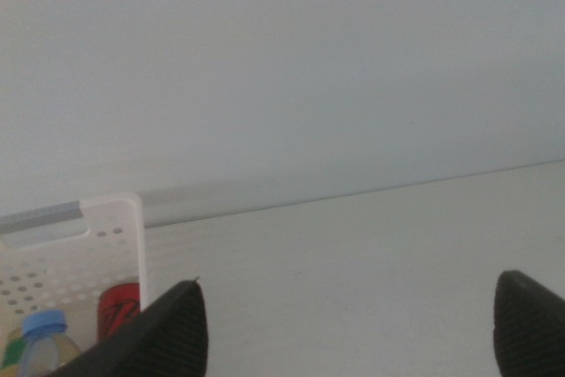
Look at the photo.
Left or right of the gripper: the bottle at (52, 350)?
It's left for the bottle at (52, 350).

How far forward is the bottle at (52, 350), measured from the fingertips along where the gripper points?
Looks like 22.6 cm.

